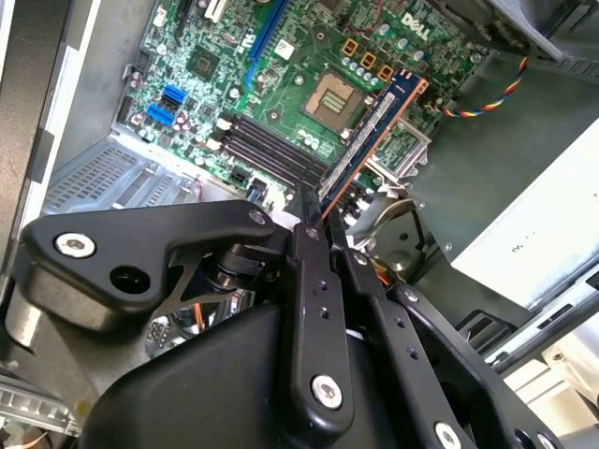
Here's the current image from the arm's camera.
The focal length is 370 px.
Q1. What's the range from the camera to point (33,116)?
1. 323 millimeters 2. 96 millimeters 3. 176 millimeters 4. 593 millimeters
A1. 3

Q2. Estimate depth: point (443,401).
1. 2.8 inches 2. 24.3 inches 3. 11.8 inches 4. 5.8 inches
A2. 1

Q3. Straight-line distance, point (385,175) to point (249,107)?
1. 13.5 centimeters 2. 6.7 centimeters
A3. 1

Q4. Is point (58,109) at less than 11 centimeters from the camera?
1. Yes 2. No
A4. 2

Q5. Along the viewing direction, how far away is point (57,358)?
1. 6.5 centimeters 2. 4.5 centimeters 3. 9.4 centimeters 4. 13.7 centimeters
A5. 1

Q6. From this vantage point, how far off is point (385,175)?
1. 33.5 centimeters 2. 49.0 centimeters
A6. 1

